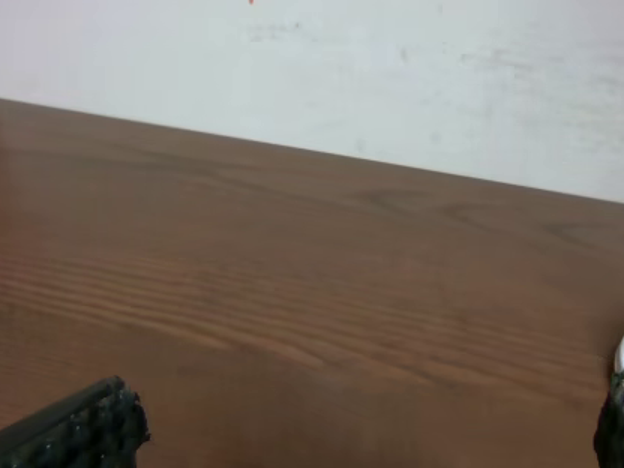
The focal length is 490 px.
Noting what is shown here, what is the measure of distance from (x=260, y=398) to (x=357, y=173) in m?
0.340

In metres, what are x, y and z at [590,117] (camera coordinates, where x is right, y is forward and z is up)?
(0.319, 0.524, 0.134)

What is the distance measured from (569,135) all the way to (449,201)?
170 mm

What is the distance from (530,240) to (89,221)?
1.349 ft

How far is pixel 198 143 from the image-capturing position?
0.605 metres

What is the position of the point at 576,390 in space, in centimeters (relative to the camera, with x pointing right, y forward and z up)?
(17.9, 30.7, -10.6)

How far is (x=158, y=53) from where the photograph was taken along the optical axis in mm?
599

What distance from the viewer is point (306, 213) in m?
0.481

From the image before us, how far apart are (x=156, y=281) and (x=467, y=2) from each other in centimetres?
41.1

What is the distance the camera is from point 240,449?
26.3cm

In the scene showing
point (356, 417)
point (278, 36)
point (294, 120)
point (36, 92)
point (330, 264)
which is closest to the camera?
point (356, 417)

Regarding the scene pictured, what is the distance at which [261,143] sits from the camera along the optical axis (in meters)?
0.623

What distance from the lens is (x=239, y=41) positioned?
57.1 centimetres

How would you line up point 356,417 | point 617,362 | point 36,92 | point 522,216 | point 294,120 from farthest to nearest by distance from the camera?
1. point 36,92
2. point 294,120
3. point 522,216
4. point 617,362
5. point 356,417

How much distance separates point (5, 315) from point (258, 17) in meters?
0.388

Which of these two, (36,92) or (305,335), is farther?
(36,92)

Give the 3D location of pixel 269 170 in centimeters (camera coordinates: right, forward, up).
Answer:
(-4.6, 55.7, 7.1)

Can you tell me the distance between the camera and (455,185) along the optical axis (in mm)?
569

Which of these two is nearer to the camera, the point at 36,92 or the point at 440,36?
the point at 440,36

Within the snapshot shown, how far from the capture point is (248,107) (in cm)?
60.7

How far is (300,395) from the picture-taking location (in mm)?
296

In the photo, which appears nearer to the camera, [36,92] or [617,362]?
[617,362]

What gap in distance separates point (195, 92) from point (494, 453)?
1.696 feet
